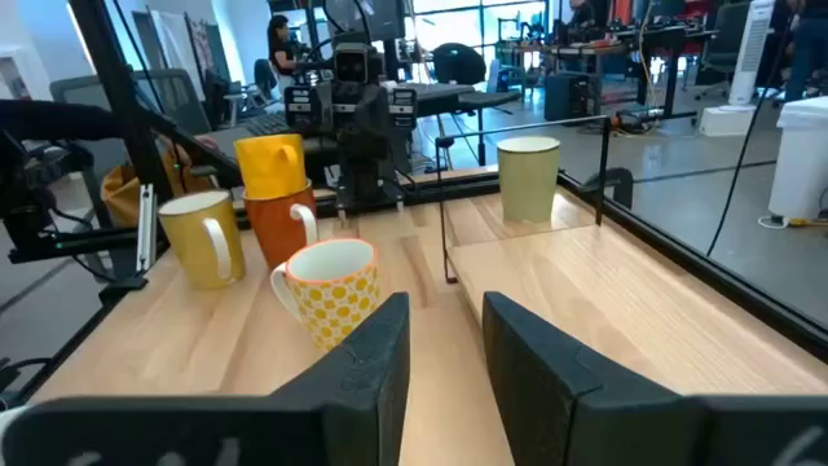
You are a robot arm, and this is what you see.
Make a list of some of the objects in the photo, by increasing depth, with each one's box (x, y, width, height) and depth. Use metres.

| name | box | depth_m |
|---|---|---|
| yellow polka dot mug | [270, 238, 110, 113] | 0.357 |
| wooden board | [450, 224, 378, 171] | 0.407 |
| wooden board | [32, 205, 480, 261] | 0.485 |
| yellow mug | [234, 135, 71, 64] | 0.529 |
| yellow mug | [158, 190, 88, 99] | 0.536 |
| green cup | [497, 136, 63, 87] | 0.625 |
| wooden board | [445, 188, 150, 58] | 0.702 |
| brown bag | [101, 149, 114, 79] | 1.302 |
| white trash bin | [768, 97, 60, 122] | 2.252 |
| white tower fan | [700, 0, 75, 136] | 3.825 |
| black office chair | [695, 3, 54, 97] | 4.307 |

